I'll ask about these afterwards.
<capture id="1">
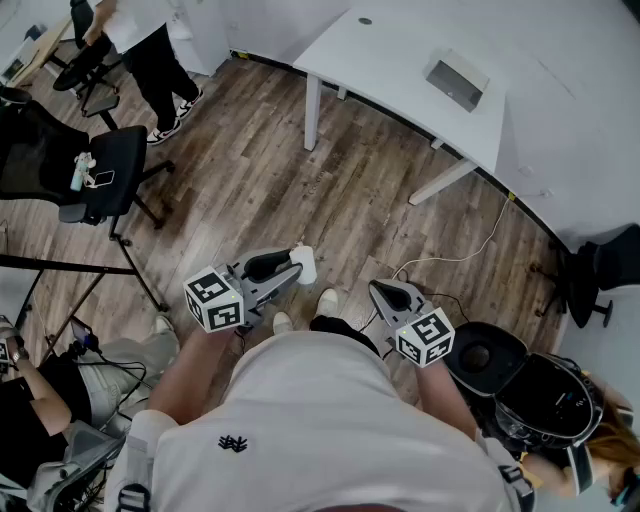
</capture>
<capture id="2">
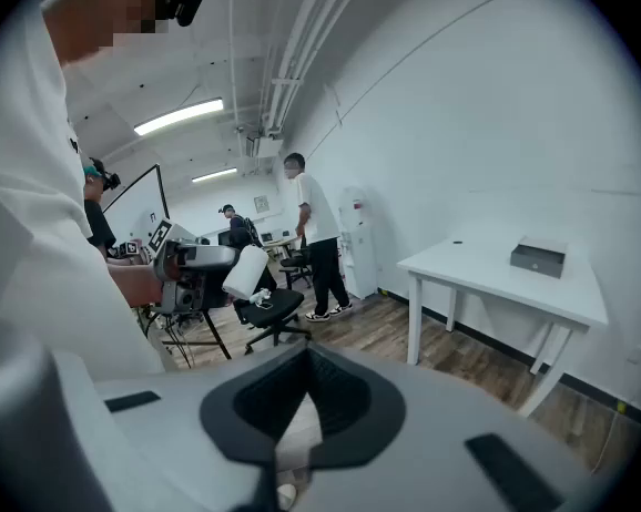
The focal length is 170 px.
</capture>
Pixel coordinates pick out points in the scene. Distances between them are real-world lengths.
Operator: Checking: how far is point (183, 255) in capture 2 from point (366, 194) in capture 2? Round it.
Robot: 1.7 m.
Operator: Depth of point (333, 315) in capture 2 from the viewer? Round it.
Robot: 1.7 m.
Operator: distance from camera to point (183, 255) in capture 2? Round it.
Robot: 0.2 m.
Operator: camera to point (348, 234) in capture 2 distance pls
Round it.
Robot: 1.7 m.
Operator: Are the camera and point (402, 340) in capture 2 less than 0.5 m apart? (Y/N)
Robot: N.
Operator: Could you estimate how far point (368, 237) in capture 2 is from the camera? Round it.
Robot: 1.7 m.
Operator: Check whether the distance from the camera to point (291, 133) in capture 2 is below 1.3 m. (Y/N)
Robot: N.
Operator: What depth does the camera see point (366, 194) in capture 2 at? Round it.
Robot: 1.6 m.
